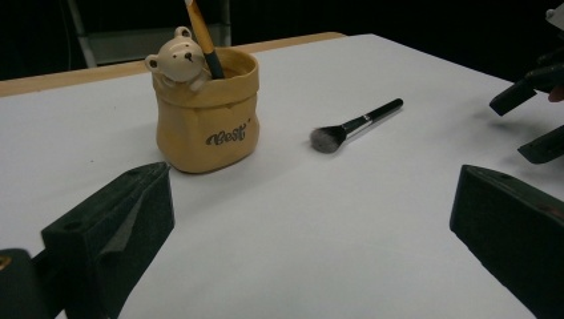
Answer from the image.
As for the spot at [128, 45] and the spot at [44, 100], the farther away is the spot at [128, 45].
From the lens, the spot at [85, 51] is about 1349 mm away.
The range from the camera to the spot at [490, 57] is 974 mm.
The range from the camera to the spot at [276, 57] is 457 mm.
